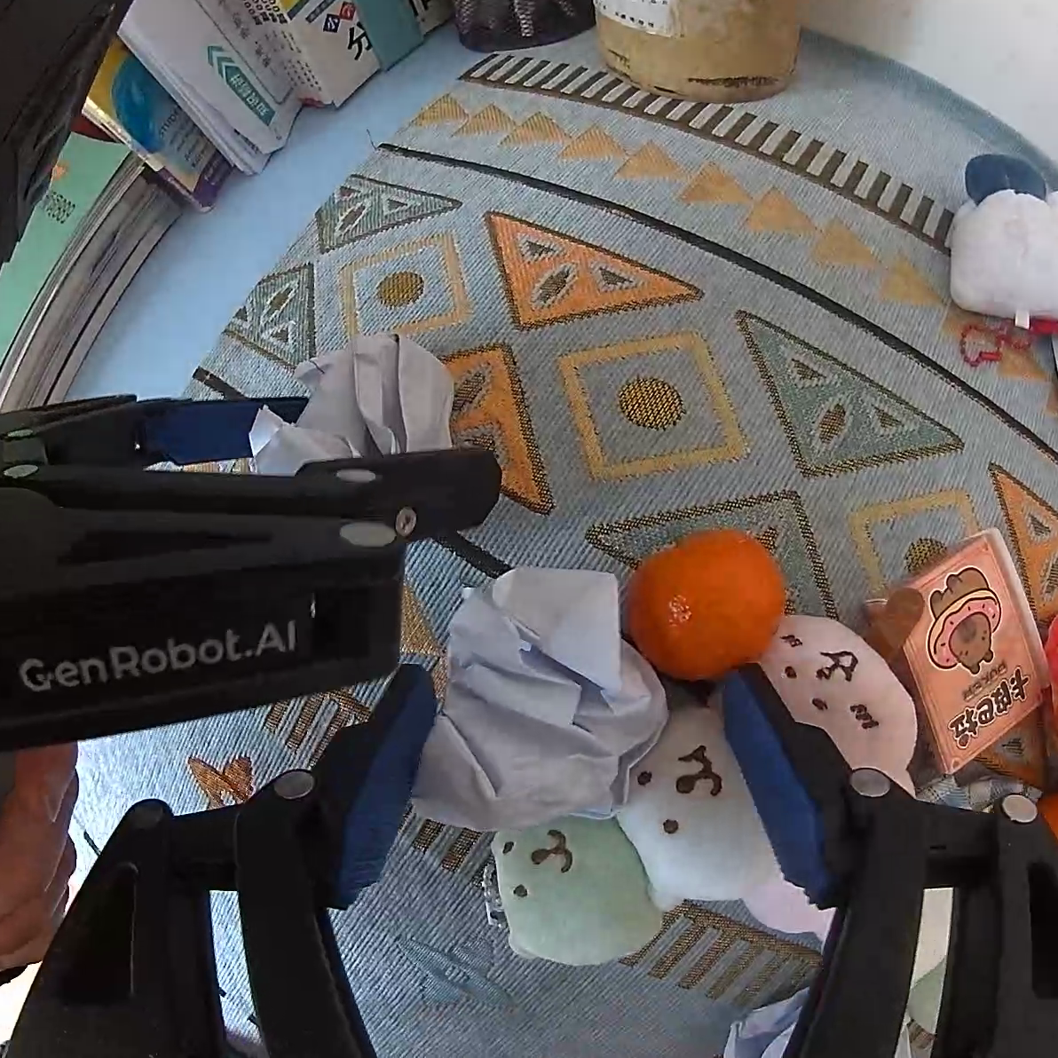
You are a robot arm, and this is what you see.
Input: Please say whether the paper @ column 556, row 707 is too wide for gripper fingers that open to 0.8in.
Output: Yes.
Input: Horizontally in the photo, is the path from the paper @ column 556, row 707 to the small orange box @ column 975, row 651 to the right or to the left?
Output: Right.
